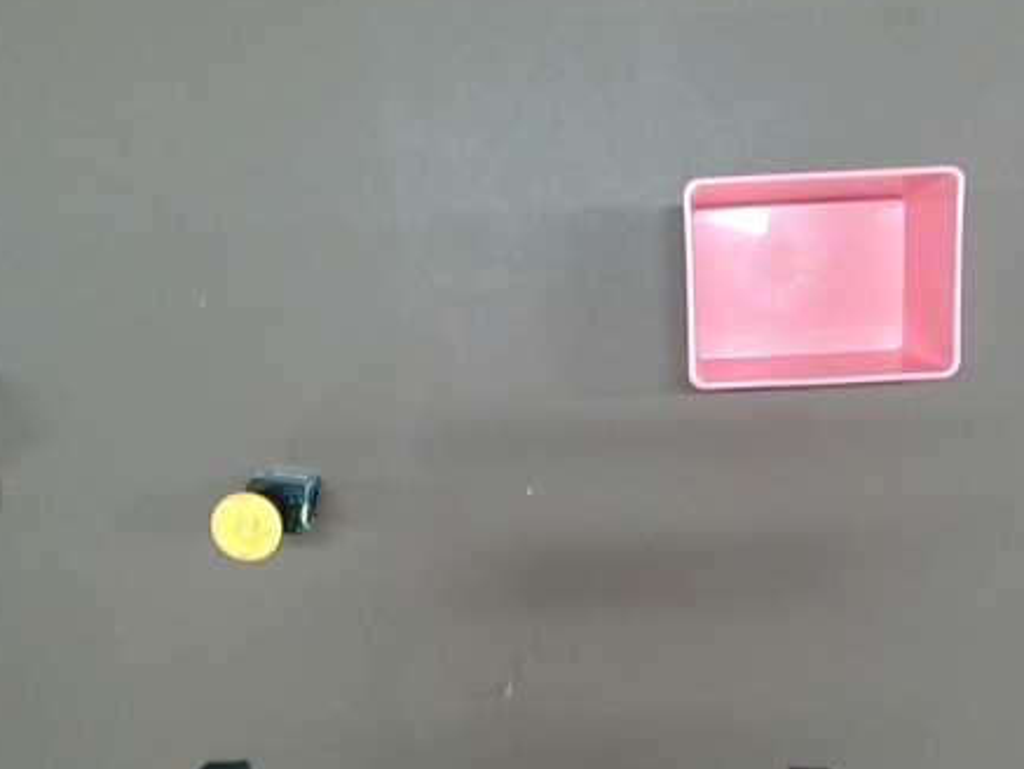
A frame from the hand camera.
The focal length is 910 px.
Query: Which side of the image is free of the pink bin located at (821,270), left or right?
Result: left
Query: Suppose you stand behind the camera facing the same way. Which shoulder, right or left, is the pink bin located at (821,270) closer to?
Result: right
